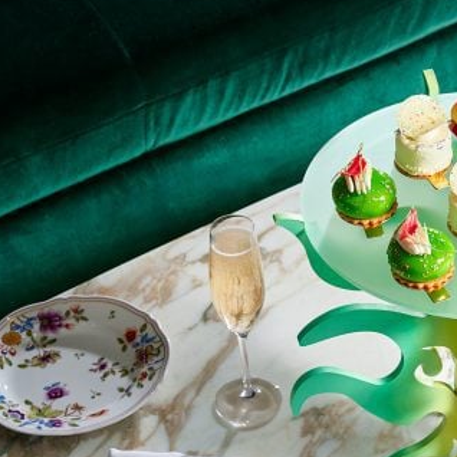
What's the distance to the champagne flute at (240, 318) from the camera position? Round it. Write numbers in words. six feet
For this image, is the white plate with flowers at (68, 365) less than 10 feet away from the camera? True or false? true
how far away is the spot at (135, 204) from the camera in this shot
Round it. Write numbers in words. nine feet
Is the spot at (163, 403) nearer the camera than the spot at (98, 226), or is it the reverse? the spot at (163, 403)
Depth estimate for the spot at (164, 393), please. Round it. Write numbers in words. seven feet
